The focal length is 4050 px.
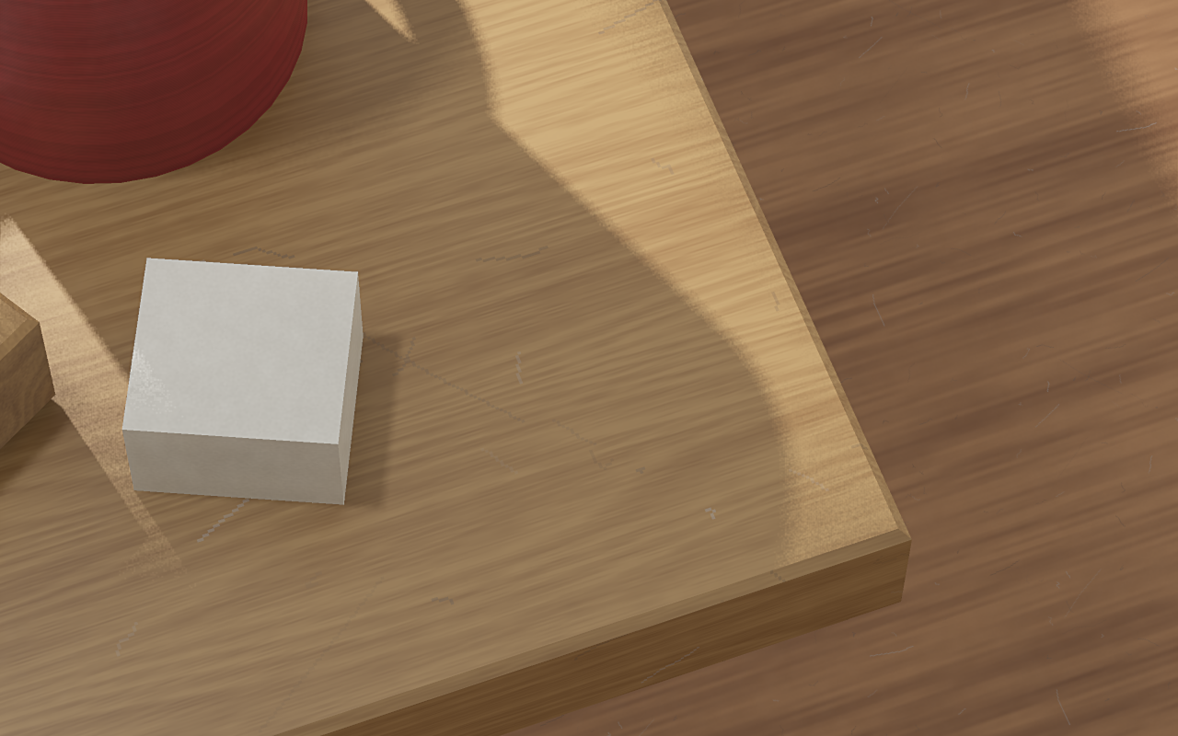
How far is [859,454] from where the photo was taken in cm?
73.4

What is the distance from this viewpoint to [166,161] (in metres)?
0.758

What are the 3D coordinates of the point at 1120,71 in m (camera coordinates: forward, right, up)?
(1.540, 0.202, 0.113)

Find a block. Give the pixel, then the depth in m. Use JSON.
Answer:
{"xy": [244, 381], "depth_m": 0.714}

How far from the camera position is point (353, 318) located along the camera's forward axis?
0.723m

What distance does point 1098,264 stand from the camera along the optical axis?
1499mm

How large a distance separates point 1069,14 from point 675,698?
0.326 m

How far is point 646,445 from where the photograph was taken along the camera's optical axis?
2.411 feet

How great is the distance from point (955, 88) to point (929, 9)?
37mm

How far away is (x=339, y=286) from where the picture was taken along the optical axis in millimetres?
723

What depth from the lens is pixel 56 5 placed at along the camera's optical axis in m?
0.708

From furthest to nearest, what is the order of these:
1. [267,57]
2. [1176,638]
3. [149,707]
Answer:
1. [1176,638]
2. [267,57]
3. [149,707]

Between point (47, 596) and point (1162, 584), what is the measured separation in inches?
30.59

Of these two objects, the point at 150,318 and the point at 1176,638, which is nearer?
the point at 150,318

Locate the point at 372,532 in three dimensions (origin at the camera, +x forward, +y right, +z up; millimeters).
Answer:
(726, -39, -29)

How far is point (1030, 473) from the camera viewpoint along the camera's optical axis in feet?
4.778

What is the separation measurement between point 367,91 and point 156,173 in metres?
0.043

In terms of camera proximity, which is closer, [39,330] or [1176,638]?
[39,330]
